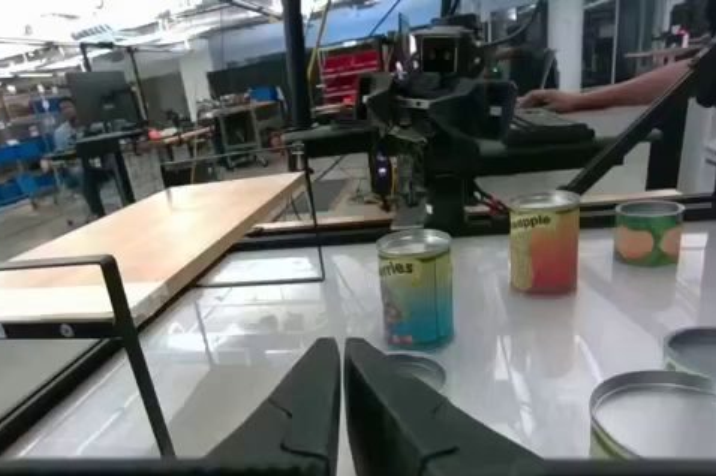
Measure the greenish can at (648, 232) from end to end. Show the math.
Actual size ≈ 7.5 cm
Edge pixels: (647, 266), (650, 201)
Apparent size = sqrt((650 - 647)^2 + (266 - 201)^2) = 65 px
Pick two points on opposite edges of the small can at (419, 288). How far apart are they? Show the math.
Actual size ≈ 6.2 cm
Edge pixels: (381, 291), (451, 286)
Apparent size = sqrt((451 - 381)^2 + (291 - 286)^2) = 70 px
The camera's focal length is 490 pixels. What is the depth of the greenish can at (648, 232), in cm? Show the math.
Depth = focal length * actual size / apparent size = 490 * 7.5 / 65 = 56.5 cm
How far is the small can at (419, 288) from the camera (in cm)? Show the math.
Depth = focal length * actual size / apparent size = 490 * 6.2 / 70 = 43.4 cm
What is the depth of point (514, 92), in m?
0.519
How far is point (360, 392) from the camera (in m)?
0.085
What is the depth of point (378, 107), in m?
0.539
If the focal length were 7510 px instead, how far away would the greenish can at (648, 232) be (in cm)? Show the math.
Depth = focal length * actual size / apparent size = 7510 * 7.5 / 65 = 866.5 cm
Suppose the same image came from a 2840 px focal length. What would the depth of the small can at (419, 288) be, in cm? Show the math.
Depth = focal length * actual size / apparent size = 2840 * 6.2 / 70 = 251.5 cm
